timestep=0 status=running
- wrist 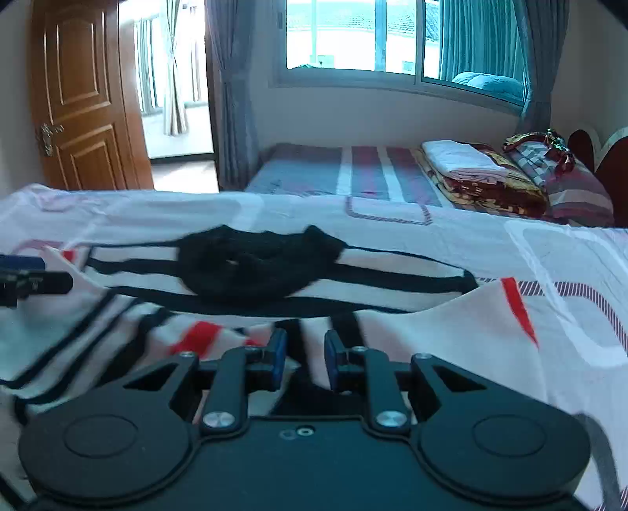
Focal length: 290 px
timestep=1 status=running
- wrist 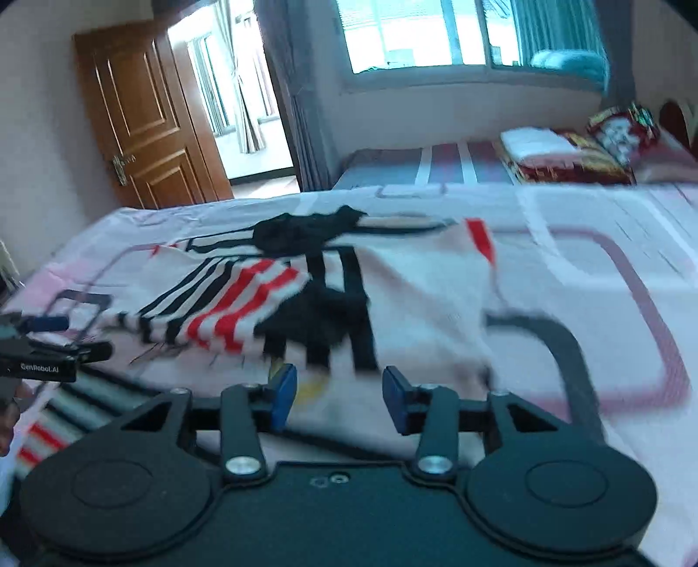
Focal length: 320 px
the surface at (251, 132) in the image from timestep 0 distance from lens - 1613 mm
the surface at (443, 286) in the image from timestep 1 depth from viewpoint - 280 mm
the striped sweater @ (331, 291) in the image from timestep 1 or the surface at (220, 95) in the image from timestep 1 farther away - the surface at (220, 95) in the image from timestep 1
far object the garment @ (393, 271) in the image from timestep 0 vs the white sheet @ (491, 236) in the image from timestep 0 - the white sheet
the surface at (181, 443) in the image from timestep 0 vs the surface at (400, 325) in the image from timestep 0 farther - the surface at (400, 325) in the image from timestep 0
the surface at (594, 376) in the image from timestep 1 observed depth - 177 mm
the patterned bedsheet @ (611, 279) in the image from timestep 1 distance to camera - 238 mm
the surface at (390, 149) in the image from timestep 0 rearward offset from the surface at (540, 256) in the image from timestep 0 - 1367 mm
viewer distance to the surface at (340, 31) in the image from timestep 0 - 1379 mm
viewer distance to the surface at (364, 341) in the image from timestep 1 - 247 mm
